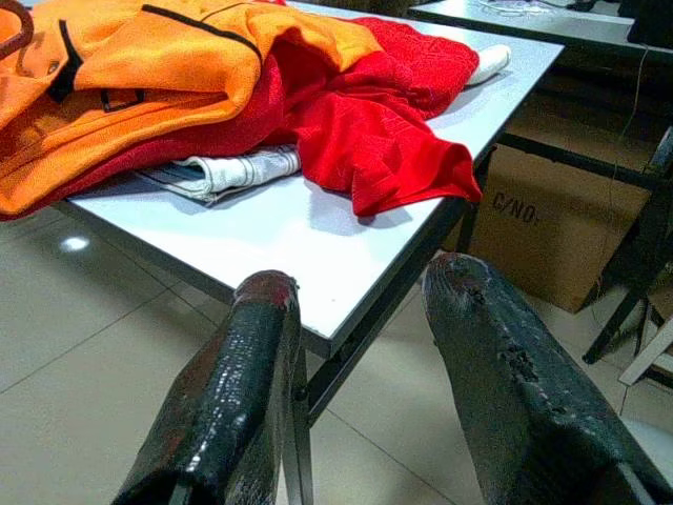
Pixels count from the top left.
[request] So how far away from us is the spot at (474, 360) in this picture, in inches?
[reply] 3.0 in.
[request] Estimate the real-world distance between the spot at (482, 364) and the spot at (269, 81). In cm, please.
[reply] 25.6 cm.
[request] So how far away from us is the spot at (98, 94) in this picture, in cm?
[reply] 29.0 cm.
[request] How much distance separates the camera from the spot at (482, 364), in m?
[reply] 0.073 m.
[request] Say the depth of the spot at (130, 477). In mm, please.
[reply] 55 mm.
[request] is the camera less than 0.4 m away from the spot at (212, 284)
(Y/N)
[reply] Y.
